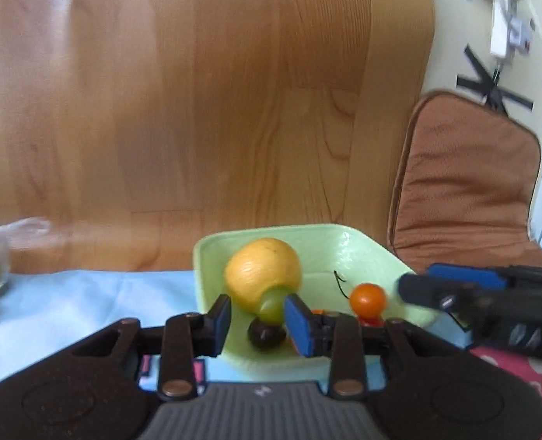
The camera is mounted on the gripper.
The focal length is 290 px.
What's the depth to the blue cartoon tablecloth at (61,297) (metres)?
Roughly 0.232m.
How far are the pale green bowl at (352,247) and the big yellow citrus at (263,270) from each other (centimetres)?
Roughly 12.3cm.
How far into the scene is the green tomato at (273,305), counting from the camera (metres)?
Roughly 0.191m.
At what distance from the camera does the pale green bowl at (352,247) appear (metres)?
Roughly 0.296m.
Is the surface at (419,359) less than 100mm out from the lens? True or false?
True.
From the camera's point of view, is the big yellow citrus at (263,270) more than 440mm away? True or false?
False.
